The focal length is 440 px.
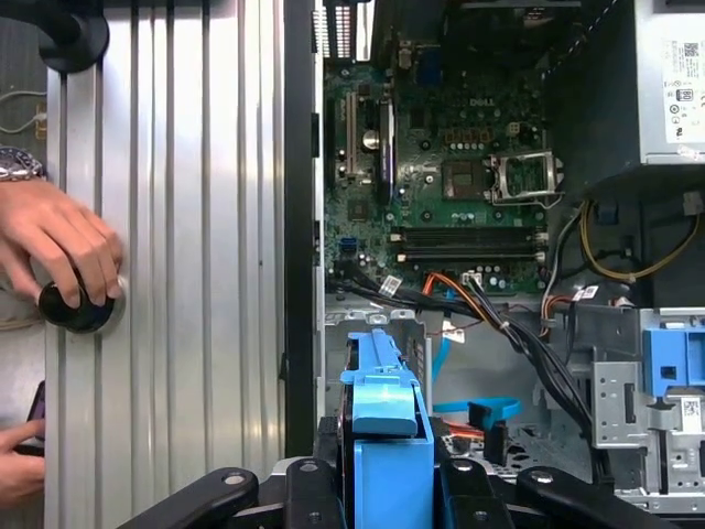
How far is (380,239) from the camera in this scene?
17.87 inches

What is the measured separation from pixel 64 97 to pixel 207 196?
0.659 ft

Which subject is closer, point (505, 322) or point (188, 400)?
point (505, 322)

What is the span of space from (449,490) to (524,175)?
1.352ft

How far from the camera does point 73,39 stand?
0.47 metres

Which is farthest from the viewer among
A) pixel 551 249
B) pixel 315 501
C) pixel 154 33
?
pixel 154 33

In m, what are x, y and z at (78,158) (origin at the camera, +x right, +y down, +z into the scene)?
(-0.301, -0.124, 0.481)

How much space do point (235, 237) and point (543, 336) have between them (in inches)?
13.09

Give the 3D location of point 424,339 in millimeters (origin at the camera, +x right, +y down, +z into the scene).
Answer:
(55, 52, 320)

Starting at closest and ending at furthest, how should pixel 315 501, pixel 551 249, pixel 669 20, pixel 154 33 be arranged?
pixel 315 501 < pixel 669 20 < pixel 551 249 < pixel 154 33

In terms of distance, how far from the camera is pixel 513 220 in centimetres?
45.4

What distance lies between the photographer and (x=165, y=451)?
463 millimetres

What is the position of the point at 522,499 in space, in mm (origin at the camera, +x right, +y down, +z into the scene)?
(43, 57, 107)

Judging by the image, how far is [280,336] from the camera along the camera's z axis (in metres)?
0.47

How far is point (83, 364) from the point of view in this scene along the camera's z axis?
46.8cm

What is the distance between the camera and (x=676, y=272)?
0.40 m

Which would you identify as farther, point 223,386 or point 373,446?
point 223,386

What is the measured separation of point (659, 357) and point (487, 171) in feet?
0.78

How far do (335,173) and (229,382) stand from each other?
0.25 meters

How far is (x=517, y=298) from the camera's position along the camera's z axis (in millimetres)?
455

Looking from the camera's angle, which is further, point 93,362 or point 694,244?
point 93,362

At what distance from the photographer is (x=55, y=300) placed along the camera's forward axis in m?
0.42

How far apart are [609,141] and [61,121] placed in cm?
55.4
